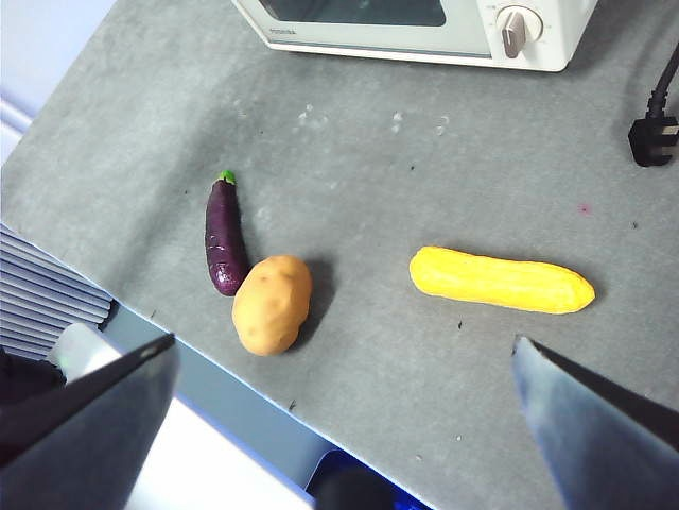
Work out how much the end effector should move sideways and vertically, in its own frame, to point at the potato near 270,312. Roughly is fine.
left 66 mm and down 123 mm
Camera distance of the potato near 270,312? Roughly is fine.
409 mm
